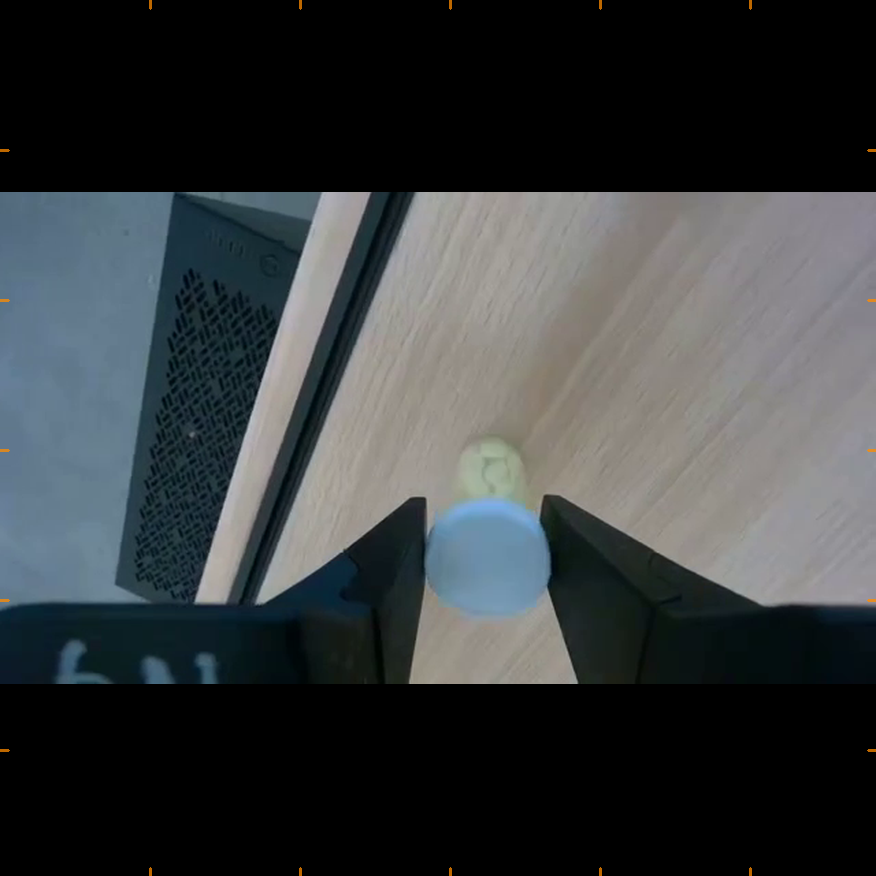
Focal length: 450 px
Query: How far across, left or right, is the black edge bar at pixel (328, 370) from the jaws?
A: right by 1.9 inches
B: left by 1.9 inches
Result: B
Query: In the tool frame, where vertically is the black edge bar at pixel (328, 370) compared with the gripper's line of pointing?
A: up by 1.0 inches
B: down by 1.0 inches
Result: A
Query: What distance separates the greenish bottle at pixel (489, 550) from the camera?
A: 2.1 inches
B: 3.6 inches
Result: B
